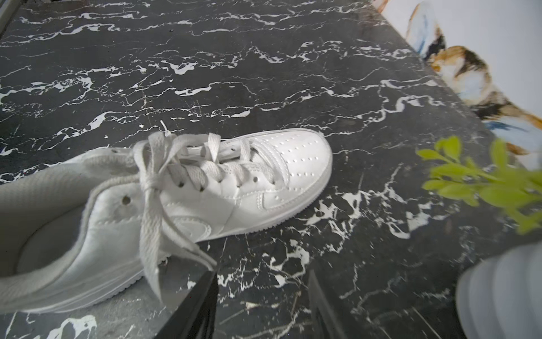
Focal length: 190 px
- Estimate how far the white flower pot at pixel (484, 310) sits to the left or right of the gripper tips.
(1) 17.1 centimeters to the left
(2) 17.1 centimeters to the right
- (2)
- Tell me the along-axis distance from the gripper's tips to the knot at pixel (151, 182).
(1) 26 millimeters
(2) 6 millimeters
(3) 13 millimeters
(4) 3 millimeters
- (1)
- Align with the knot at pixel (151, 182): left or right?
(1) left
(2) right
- (1)
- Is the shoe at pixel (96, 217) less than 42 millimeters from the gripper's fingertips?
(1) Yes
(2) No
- (2)
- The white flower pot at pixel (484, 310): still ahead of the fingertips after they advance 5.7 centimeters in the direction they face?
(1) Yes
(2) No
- (2)
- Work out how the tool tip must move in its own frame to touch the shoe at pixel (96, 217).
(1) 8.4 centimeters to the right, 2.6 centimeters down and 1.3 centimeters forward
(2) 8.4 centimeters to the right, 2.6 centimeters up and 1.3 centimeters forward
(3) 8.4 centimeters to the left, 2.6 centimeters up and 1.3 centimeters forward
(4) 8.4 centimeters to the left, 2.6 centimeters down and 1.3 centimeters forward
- (3)
